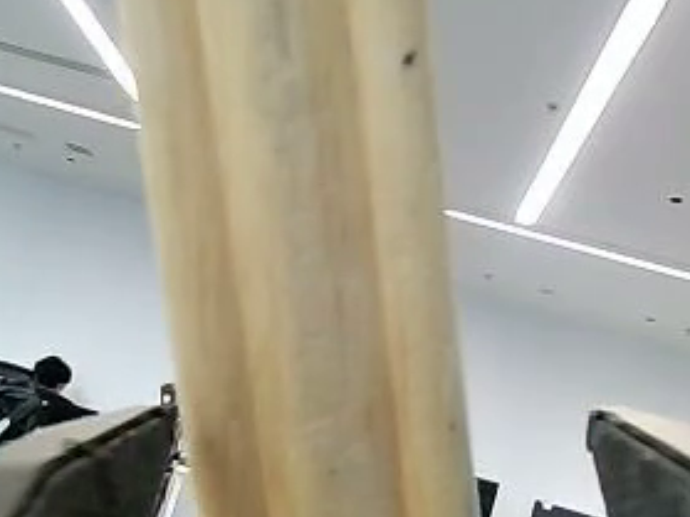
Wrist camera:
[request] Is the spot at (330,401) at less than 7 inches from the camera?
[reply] yep
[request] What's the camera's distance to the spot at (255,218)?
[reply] 3.8 inches
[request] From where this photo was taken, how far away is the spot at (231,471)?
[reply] 3.8 inches
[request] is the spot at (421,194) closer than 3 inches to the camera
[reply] nope
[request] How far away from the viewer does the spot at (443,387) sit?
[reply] 3.8 inches
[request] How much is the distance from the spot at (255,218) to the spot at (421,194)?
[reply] 0.8 inches
